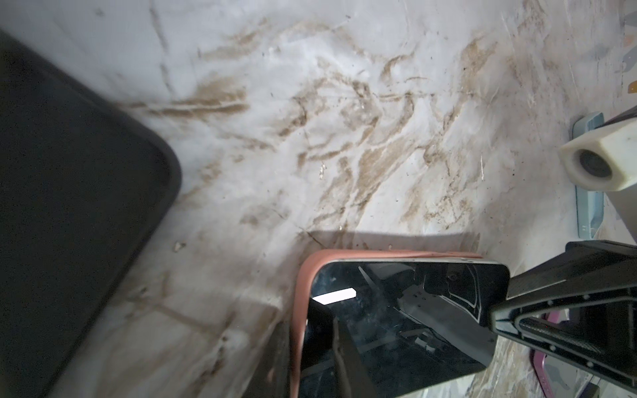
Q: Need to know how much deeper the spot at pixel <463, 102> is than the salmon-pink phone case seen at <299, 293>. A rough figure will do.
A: The distance from the camera to the spot at pixel <463, 102> minus the distance to the salmon-pink phone case seen at <299, 293> comes out to 6 centimetres.
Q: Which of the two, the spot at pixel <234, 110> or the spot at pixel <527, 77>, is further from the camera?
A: In this photo, of the spot at pixel <234, 110> and the spot at pixel <527, 77>, the more distant one is the spot at pixel <527, 77>.
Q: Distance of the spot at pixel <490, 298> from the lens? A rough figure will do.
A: The picture puts the spot at pixel <490, 298> at a depth of 15 centimetres.
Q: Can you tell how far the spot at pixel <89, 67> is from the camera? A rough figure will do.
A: The spot at pixel <89, 67> has a depth from the camera of 7 centimetres.
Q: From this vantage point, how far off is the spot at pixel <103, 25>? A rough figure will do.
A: In camera coordinates, the spot at pixel <103, 25> has a depth of 7 centimetres.
